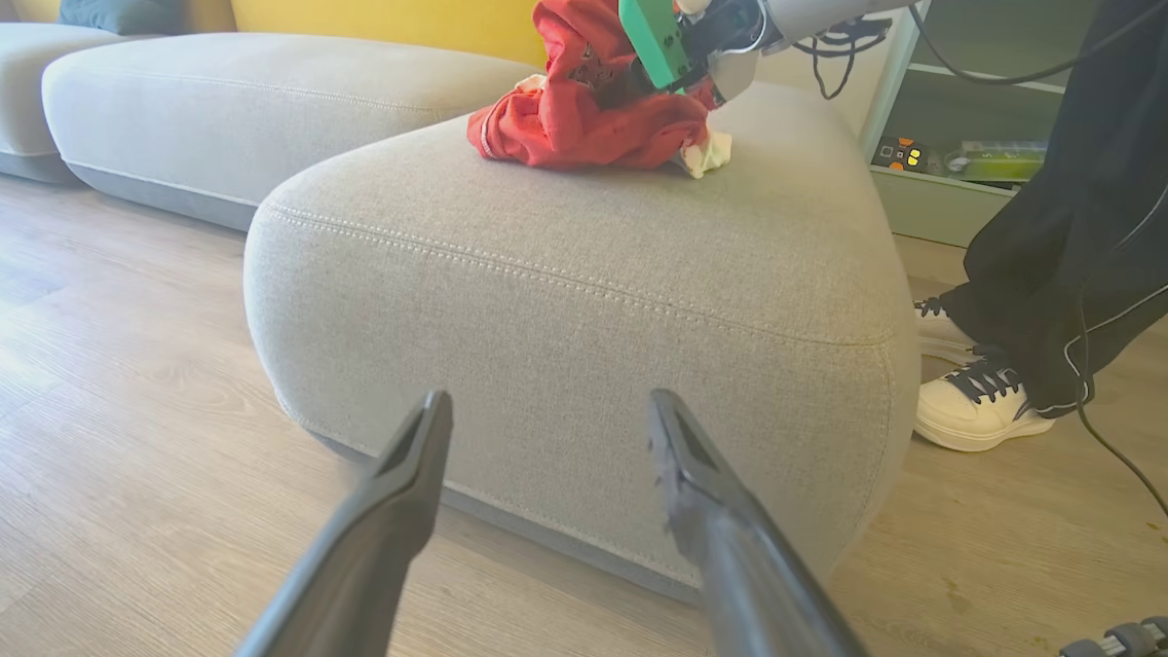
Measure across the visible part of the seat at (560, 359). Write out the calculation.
True size ≈ 54.9 cm
Edge pixels: (277, 393), (915, 318)
Apparent size = √((915 - 277)² + (393 - 318)²) = 642 px
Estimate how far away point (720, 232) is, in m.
0.350
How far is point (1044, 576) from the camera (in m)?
0.558
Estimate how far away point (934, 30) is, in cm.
124.4
